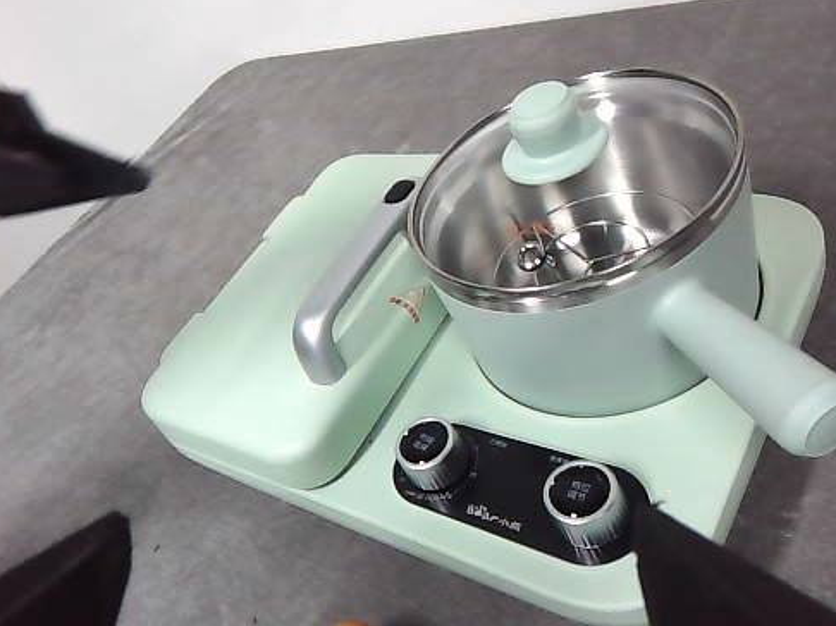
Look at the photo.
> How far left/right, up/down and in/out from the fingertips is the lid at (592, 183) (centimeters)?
right 10.2 cm, then up 1.1 cm, then forward 27.6 cm
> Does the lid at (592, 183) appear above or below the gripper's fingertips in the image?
above
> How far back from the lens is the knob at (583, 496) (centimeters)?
34.1 cm
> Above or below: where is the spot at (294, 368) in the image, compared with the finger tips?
above
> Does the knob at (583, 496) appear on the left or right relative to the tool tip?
right
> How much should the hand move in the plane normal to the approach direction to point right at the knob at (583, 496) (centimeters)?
right 8.8 cm, then down 11.2 cm
